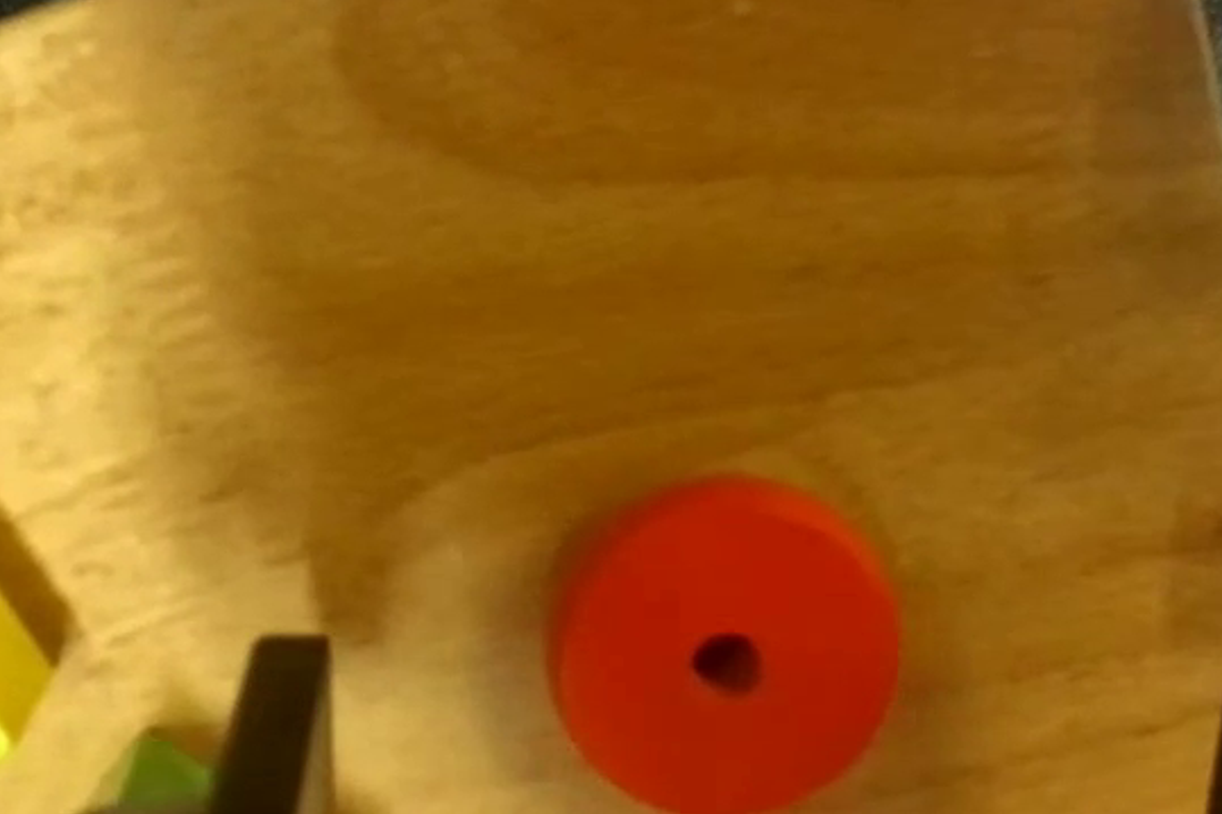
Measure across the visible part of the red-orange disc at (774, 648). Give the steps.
Actual size: about 3.5 cm
Endpoints: (552, 648), (898, 648)
Size in the image = 898 - 552 = 346 px
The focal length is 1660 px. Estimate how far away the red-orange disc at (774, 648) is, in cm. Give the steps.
Depth = focal length * actual size / size in the image = 1660 * 3.5 / 346 = 16.8 cm
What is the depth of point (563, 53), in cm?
16.0
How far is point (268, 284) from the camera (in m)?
0.17
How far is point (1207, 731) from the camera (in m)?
0.18
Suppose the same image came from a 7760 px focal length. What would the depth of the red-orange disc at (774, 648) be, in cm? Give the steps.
Depth = focal length * actual size / size in the image = 7760 * 3.5 / 346 = 78.5 cm
